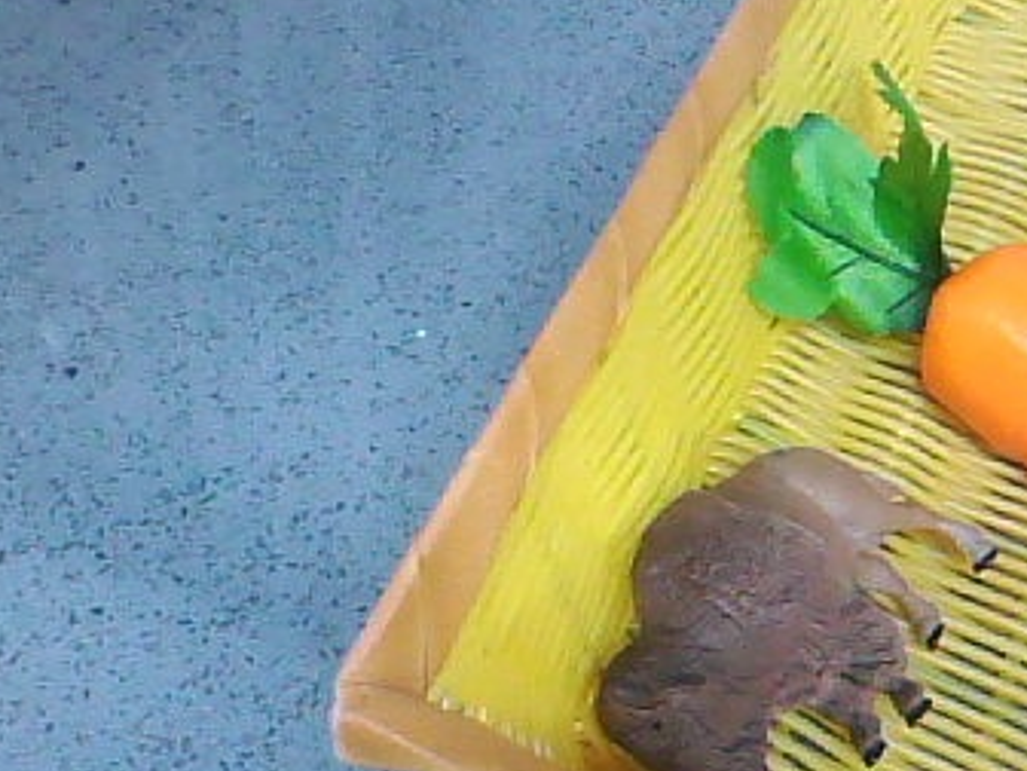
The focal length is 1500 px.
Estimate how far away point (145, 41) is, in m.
0.413
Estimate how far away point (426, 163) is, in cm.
40.1
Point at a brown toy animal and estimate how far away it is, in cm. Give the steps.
Position in the image: (765, 570)
Edges: (637, 566), (925, 693)
Apparent span = sqrt((925 - 637)^2 + (693 - 566)^2) = 315 px
Real span: about 5.8 cm
Depth = focal length * real span / apparent span = 1500 * 5.8 / 315 = 27.6 cm
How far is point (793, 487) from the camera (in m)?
0.305
